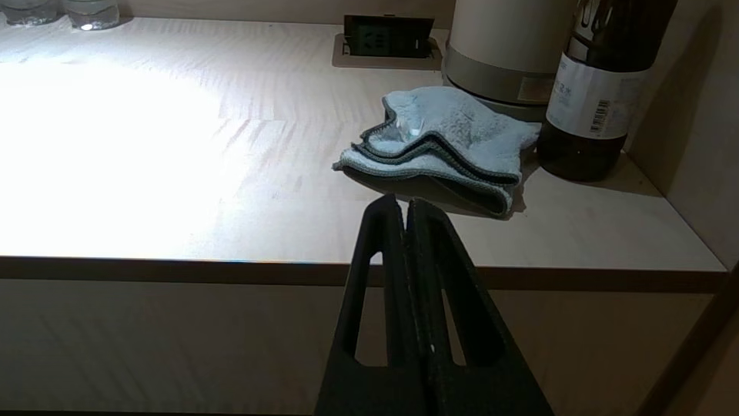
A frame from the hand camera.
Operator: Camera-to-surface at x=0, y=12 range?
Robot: around 716 mm
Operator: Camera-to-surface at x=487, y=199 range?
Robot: around 364 mm
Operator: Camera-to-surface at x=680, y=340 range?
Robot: around 360 mm
